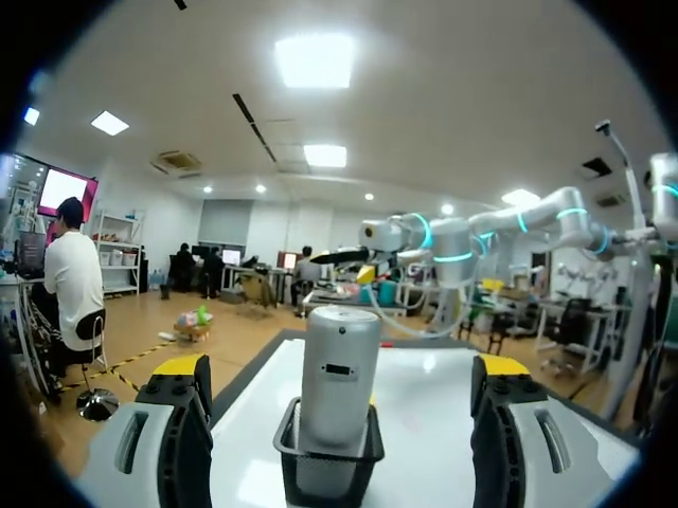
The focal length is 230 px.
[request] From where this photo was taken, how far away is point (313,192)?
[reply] 4.53 meters
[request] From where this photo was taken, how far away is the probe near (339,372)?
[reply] 0.12 meters
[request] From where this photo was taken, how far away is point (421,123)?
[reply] 2.06 meters
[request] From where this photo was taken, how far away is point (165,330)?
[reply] 1.98 meters
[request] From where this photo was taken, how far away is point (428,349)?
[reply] 0.62 meters
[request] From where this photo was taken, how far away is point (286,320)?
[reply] 3.63 meters
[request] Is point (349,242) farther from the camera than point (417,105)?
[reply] yep
